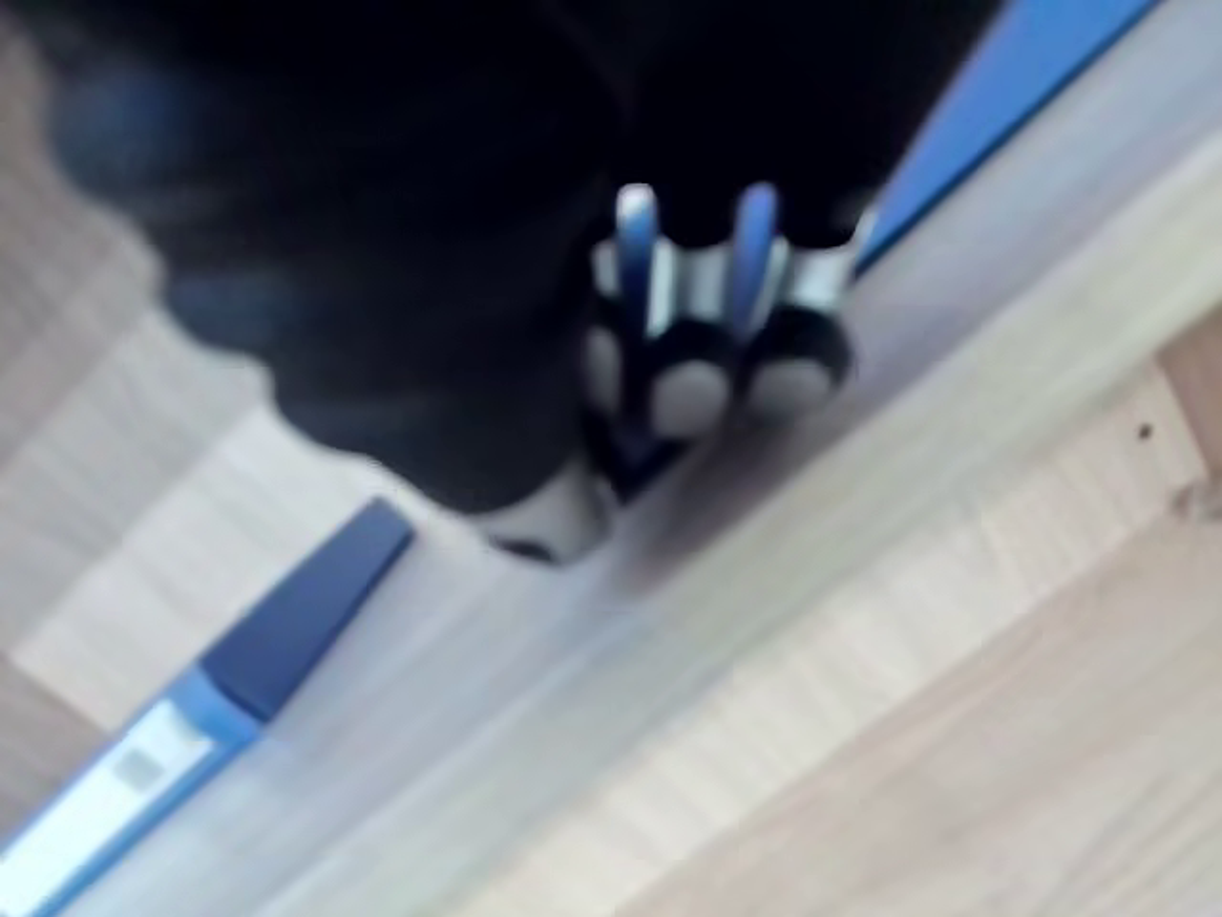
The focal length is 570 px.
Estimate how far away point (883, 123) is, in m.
0.078
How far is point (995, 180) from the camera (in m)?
0.149
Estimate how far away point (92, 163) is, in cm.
4.4
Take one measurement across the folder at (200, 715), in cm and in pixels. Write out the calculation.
Actual size ≈ 3.6 cm
Endpoints: (172, 685), (237, 754)
Apparent size = √((237 − 172)² + (754 − 685)²) = 95 px
